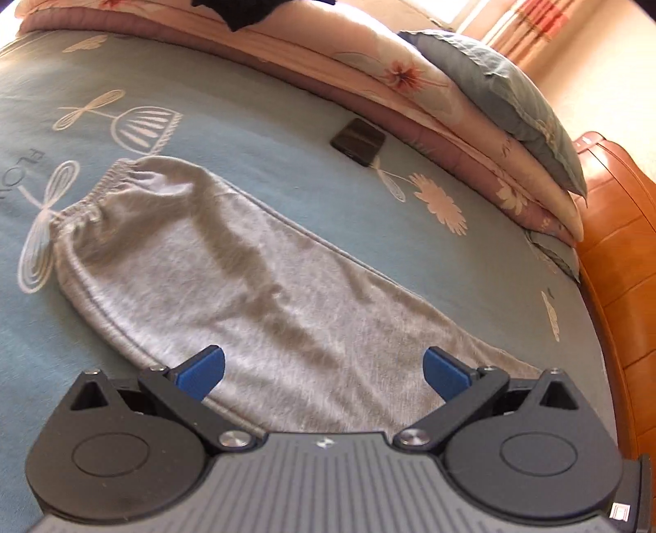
Query: Please report the distance between the lens and the point at (x=130, y=210). (in millimeters) Just the number.
Result: 196
Query: Judging from the image, how far is the point at (x=130, y=210) from the point at (x=352, y=96)? (in millimeters) Just the number.
Result: 520
Query: What distance is the point at (x=251, y=188) from the camera at? (in millimeters) Just the number.
Result: 309
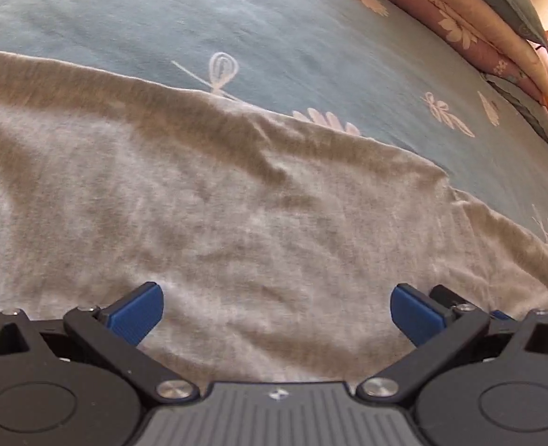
Query: Please report the distance between the lens and the point at (x=64, y=171). (in millimeters) Just the number.
Result: 177
Query: Judging from the image, how far is the point at (x=107, y=278) from the point at (x=493, y=301)? (in millimeters) Just the number.
Result: 347
Query: What distance is the point at (x=525, y=433) from the camera at? (in millimeters) Just the number.
Result: 41
